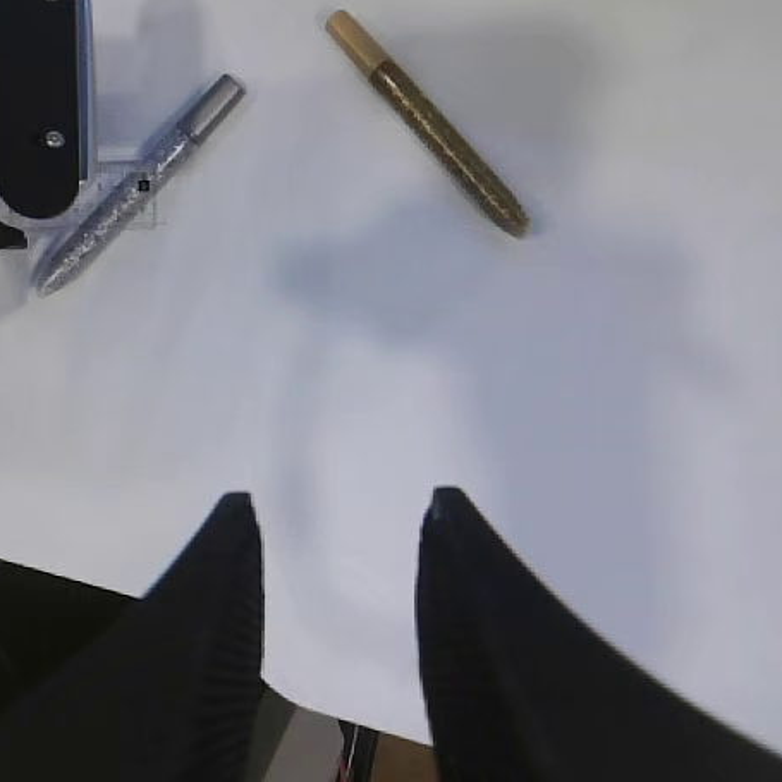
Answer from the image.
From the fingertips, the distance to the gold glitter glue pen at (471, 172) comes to 27 centimetres.
